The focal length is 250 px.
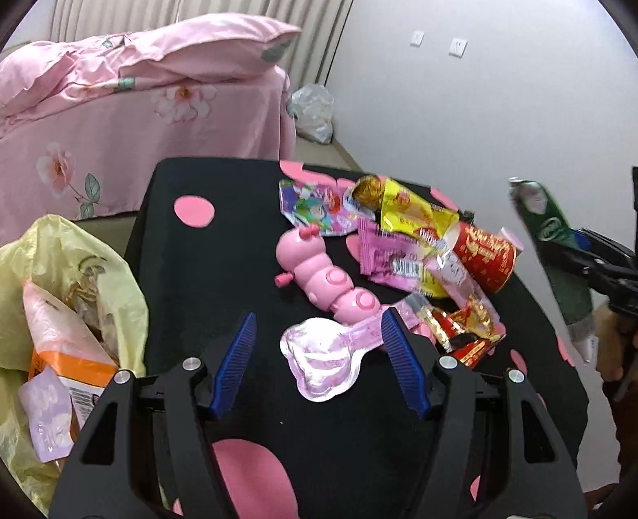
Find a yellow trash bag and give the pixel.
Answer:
(67, 287)

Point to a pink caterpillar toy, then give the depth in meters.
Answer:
(320, 275), 0.168 meters

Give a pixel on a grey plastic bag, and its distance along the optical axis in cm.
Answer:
(314, 112), 157.6 cm

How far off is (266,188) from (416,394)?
0.810 ft

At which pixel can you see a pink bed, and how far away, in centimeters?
[137,99], 26.6 centimeters

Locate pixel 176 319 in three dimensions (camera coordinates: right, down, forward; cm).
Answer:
(-8.6, 3.7, 13.1)

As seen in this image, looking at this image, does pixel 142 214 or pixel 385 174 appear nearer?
pixel 142 214

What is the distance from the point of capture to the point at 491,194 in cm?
71.3

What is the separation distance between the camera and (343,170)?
37.3 centimetres

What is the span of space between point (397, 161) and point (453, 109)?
1.391 feet

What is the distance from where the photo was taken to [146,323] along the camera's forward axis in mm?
117

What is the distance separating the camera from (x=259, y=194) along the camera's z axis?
0.825 ft

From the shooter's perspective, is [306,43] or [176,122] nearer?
[176,122]

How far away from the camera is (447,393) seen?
6.1 centimetres

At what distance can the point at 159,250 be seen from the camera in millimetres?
159

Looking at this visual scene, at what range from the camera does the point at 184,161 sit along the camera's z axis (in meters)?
0.255

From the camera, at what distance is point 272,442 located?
0.103 m

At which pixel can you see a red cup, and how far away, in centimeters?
(487, 255), 23.4 centimeters

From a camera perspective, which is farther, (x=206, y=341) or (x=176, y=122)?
(x=176, y=122)

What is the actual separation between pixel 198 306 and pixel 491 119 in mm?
1011

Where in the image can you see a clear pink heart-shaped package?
(320, 361)

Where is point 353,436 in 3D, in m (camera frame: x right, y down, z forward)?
(0.020, 0.102, 0.117)

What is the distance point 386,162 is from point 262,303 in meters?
1.283
